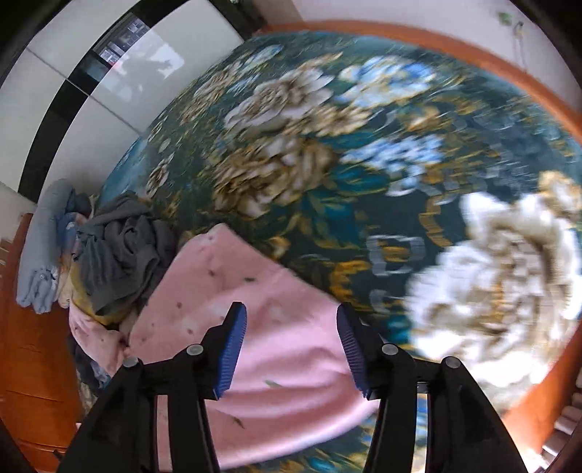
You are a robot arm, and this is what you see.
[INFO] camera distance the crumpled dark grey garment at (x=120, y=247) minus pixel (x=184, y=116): -33 cm
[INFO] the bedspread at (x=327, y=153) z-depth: 30 cm
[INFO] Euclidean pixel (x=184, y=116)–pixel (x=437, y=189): 88 cm
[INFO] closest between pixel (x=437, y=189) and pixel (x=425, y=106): pixel (x=437, y=189)
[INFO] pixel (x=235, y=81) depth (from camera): 59 cm
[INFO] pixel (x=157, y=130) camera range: 84 cm
